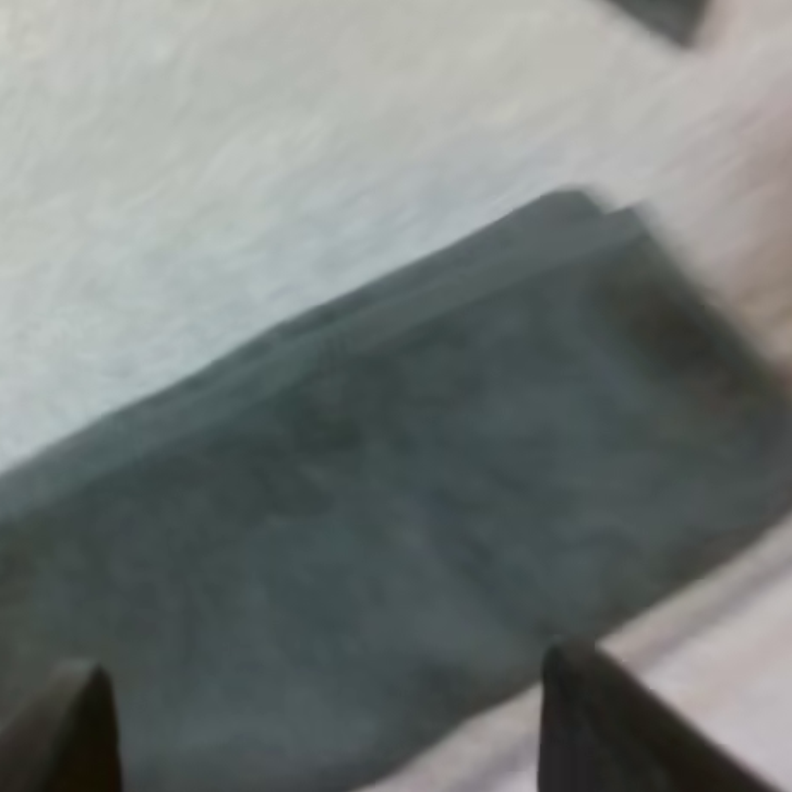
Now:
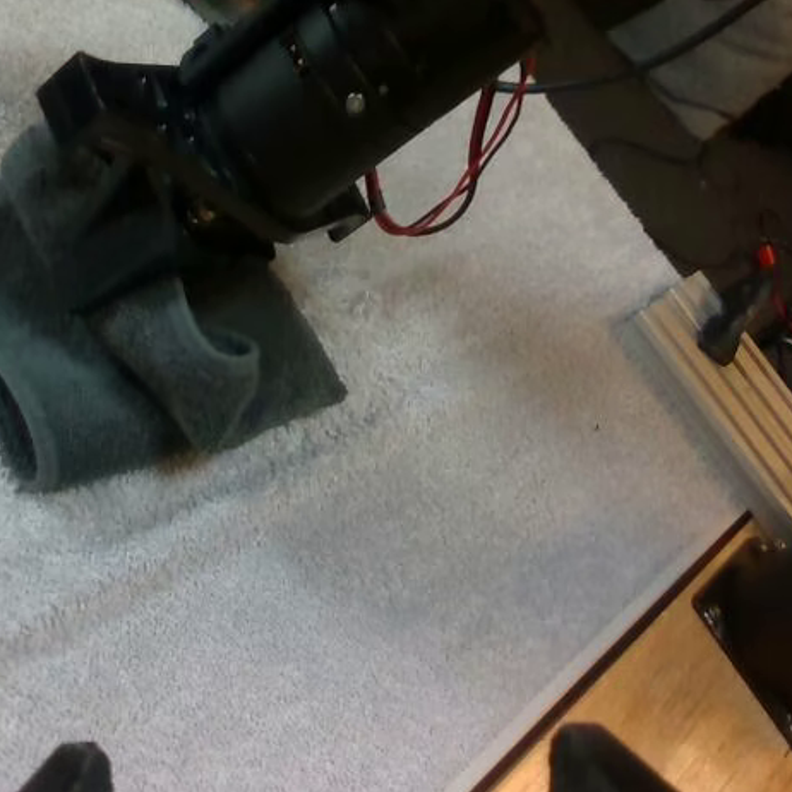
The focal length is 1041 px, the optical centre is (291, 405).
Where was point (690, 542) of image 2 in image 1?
out of view
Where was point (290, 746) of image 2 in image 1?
out of view
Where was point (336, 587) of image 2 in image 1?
out of view
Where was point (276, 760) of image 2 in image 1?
out of view
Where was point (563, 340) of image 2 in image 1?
out of view
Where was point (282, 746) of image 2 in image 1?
out of view
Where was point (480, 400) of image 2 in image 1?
out of view
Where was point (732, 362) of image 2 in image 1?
out of view
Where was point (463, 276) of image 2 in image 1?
out of view
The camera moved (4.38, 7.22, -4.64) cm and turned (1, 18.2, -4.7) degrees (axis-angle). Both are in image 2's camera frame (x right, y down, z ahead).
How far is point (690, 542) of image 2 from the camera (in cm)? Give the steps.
Same point in image 1: out of view, so can't triangulate
Depth ≈ 56.4 cm
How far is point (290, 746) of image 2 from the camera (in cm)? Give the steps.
Same point in image 1: out of view, so can't triangulate
Depth ≈ 39.4 cm
